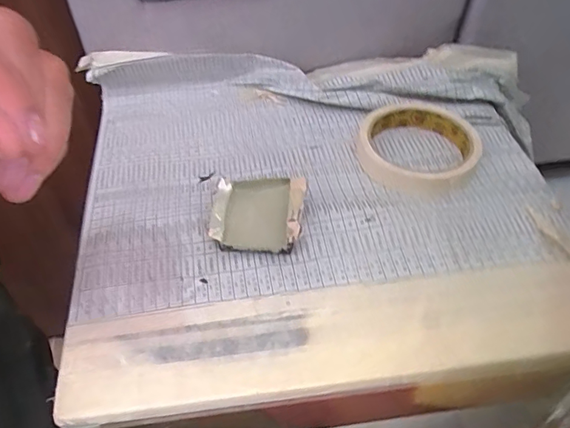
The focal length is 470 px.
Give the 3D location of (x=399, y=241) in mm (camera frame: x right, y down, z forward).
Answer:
(76, 18, 315)

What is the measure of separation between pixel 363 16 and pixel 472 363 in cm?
30.5

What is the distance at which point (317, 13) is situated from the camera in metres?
0.414

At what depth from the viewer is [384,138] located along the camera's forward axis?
400 mm

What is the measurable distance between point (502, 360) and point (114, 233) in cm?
25.7

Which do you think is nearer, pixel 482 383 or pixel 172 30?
pixel 482 383

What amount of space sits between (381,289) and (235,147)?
173mm

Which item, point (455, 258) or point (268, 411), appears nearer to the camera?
point (268, 411)

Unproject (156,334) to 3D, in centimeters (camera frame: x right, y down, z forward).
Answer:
(-7.7, 7.2, 27.5)

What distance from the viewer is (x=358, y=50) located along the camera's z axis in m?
0.448

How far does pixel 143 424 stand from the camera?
257mm

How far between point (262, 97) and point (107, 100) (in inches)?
5.72

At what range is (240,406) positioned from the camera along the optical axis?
263 mm

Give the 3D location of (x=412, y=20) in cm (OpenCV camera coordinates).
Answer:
(11.6, -17.6, 43.4)

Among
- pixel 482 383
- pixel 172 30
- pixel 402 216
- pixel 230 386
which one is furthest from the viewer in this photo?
pixel 172 30

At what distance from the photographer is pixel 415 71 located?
429 mm

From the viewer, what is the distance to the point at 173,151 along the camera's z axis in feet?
1.260

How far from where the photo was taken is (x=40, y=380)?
43.2 centimetres

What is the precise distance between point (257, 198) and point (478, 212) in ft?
0.507

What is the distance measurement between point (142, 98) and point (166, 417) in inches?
11.36

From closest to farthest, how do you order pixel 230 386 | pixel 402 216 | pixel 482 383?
pixel 230 386 < pixel 482 383 < pixel 402 216

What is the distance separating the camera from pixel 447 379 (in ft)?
0.895
